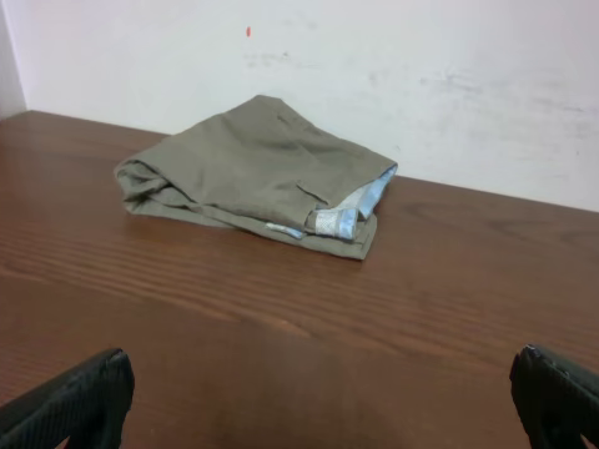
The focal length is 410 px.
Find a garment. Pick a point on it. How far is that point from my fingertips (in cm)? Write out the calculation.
Where the fingertips would meet: pixel (319, 368), depth: about 9.5 cm
Garment: pixel (252, 172), depth: about 48.4 cm
Forward = object depth - fingertip depth = 48.4 - 9.5 = 38.9 cm
Right of the fingertips: about -8.4 cm
Down from the fingertips: about -9.7 cm
Distance = sqrt(forward^2 + right^2 + down^2) = sqrt(38.9^2 + (-8.4)^2 + (-9.7)^2) = 41.0 cm
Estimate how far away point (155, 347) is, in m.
0.293
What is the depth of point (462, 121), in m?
0.559
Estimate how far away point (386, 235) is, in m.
0.466
